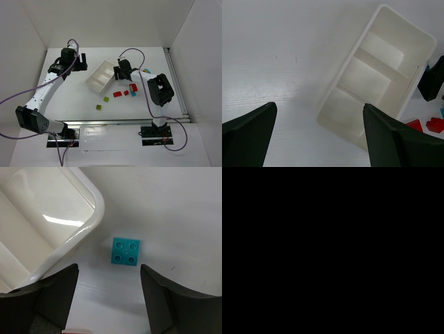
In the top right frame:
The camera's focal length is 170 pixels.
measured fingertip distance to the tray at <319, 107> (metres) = 0.230
